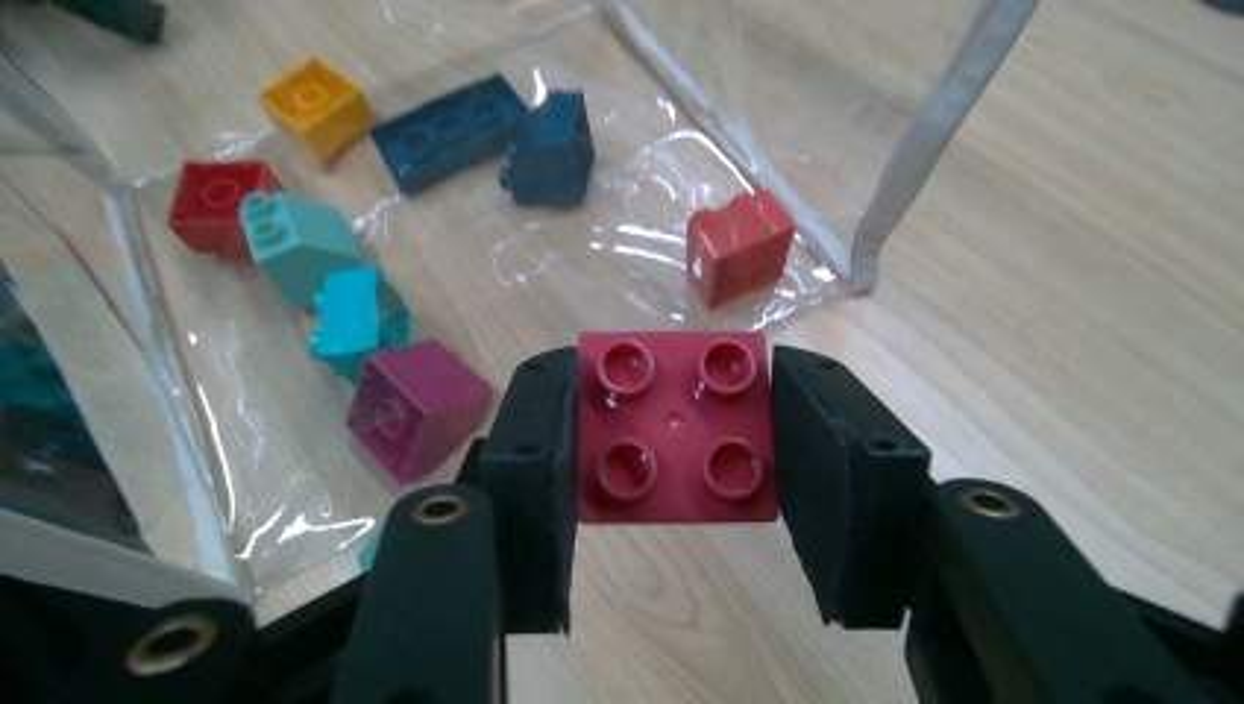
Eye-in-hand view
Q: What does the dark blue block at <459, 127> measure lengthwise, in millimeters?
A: about 62 mm
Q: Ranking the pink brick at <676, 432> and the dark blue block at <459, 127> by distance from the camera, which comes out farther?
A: the dark blue block
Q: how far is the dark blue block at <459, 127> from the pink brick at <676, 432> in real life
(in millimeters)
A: about 215 mm
